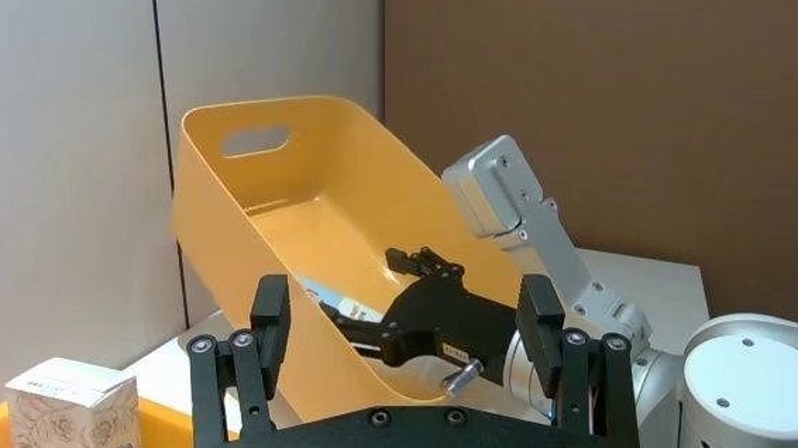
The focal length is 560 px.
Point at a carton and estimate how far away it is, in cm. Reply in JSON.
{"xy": [71, 419], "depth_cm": 30.5}
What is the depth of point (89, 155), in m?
0.453
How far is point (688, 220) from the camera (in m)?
0.743
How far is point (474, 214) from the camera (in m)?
0.287
